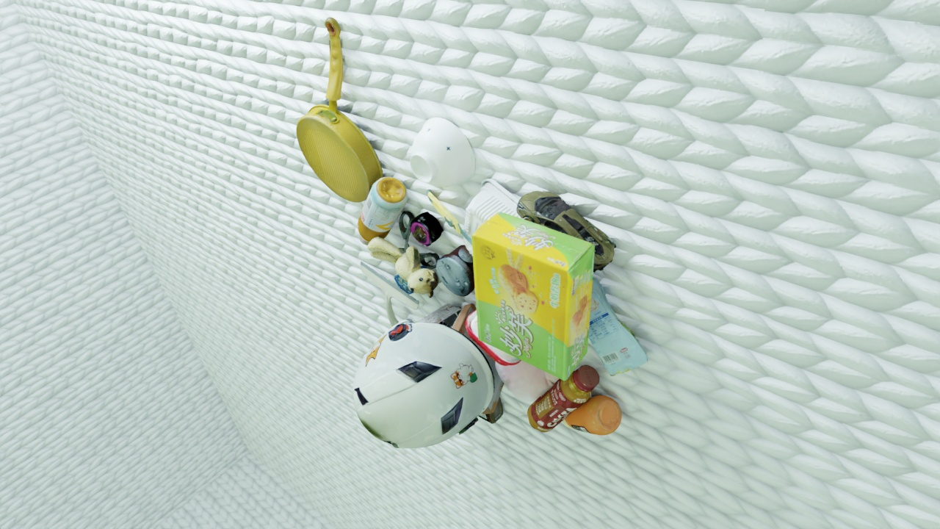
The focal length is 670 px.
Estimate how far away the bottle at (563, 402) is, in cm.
115.0
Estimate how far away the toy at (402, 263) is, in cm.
126.5
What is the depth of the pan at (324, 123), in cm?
121.6
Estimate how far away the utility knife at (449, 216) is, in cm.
110.3
